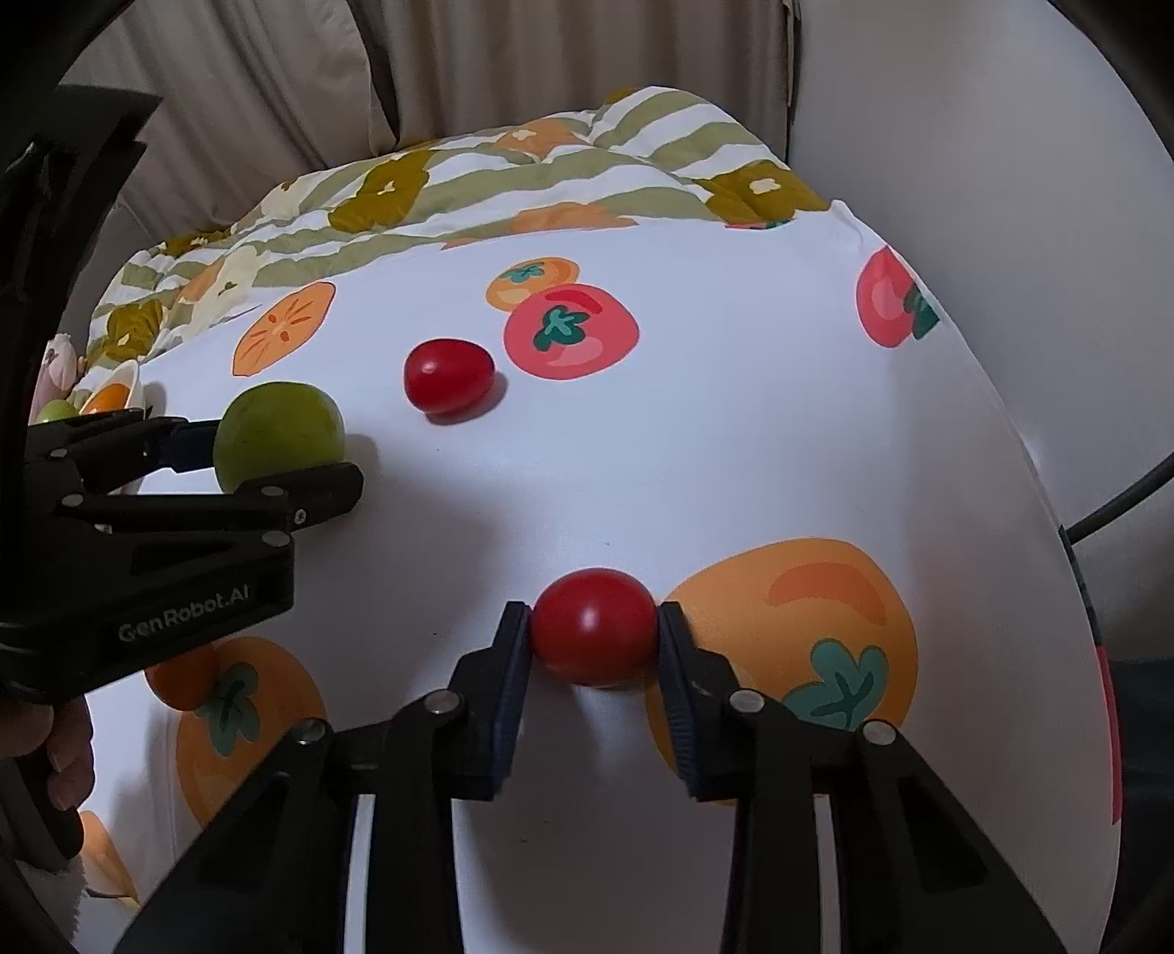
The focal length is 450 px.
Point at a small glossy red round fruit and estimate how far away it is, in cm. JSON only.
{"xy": [593, 624], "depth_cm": 10.5}
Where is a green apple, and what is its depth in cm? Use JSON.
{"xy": [279, 425], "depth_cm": 12.1}
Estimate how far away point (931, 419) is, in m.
0.123
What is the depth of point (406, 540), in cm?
14.7
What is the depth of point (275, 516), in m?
0.100
